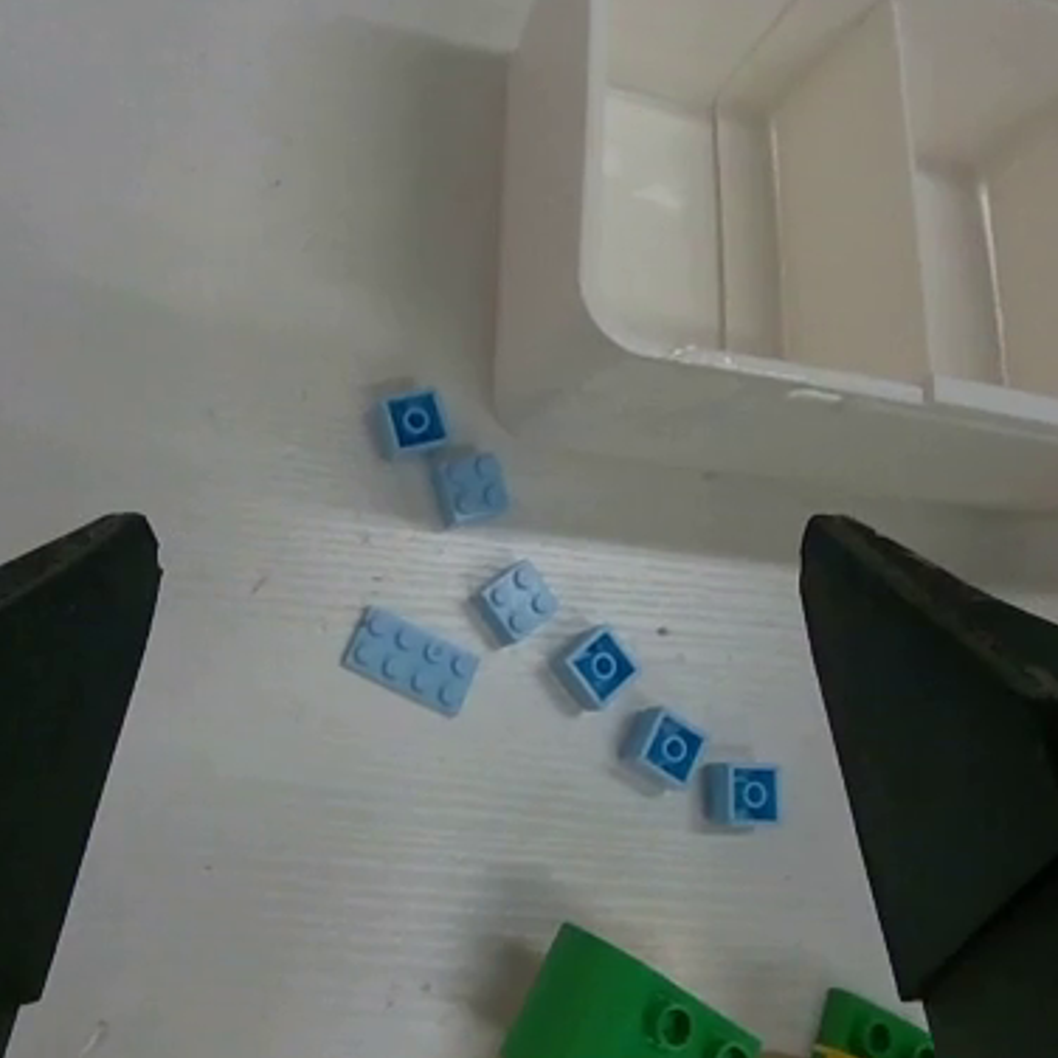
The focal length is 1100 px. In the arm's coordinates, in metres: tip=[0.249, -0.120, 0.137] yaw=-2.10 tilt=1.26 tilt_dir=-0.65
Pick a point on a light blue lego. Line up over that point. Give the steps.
Light blue lego: at (595, 668)
Spot straight below the gripper: (317, 665)
Gap right in the image ≈ 0.072 m
Gap up in the image ≈ 0.002 m
Image right, in the arm's axes = (cos(yaw), sin(yaw)) = (cos(-2.10), sin(-2.10)) = (-0.505, -0.863)
Image up, in the arm's axes = (-sin(yaw), cos(yaw)) = (0.863, -0.505)
Move = gap right · image right + gap up · image up = 0.072 · (-0.505, -0.863) + 0.002 · (0.863, -0.505) = (-0.035, -0.063) m
New position = tip + move = (0.249, -0.120) + (-0.035, -0.063) = (0.214, -0.183) m
Distance to move = √((-0.035)² + (-0.063)²) = 0.072 m
Already lined up (within 0.02 m)? 0.072 ≥ 0.02, so no
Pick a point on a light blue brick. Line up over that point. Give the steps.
Light blue brick: at (468, 479)
Spot straight below the gripper: (317, 665)
Gap right in the image ≈ 0.034 m
Gap up in the image ≈ 0.048 m
Image right, in the arm's axes = (cos(yaw), sin(yaw)) = (cos(-2.10), sin(-2.10)) = (-0.505, -0.863)
Image up, in the arm's axes = (-sin(yaw), cos(yaw)) = (0.863, -0.505)
Move = gap right · image right + gap up · image up = 0.034 · (-0.505, -0.863) + 0.048 · (0.863, -0.505) = (0.024, -0.054) m
New position = tip + move = (0.249, -0.120) + (0.024, -0.054) = (0.273, -0.174) m
Distance to move = √(0.024² + (-0.054)²) = 0.059 m
Already lined up (within 0.02 m)? 0.059 ≥ 0.02, so no
